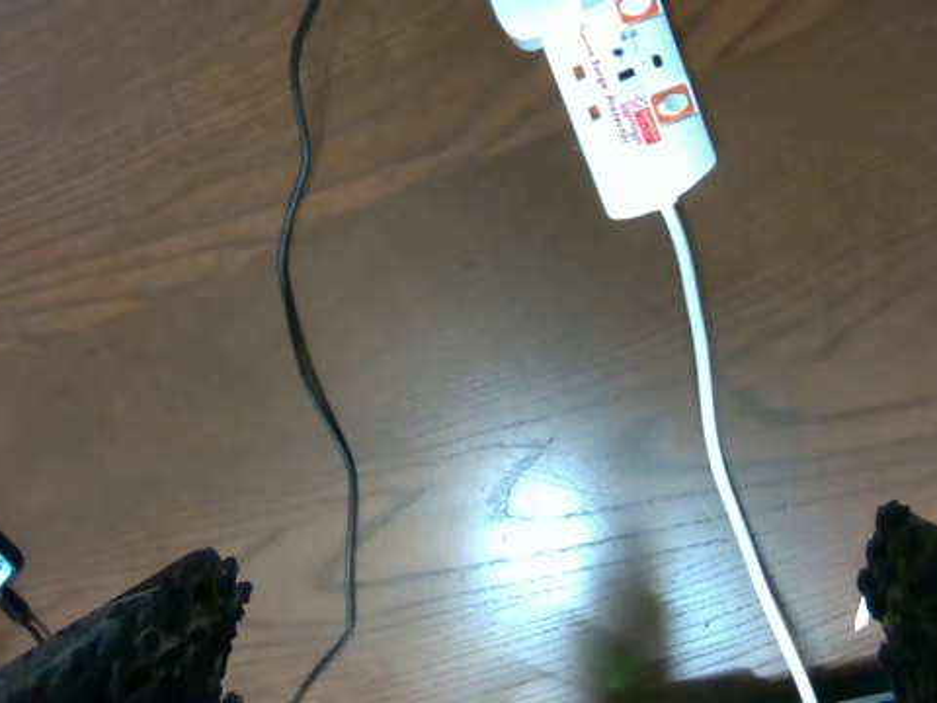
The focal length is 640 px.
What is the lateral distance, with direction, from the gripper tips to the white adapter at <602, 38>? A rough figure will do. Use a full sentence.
The sideways correction needed to align the end effector with the white adapter at <602, 38> is 0.04 m right.
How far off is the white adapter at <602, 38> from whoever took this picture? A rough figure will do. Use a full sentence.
From the lens, the white adapter at <602, 38> is about 0.33 m away.
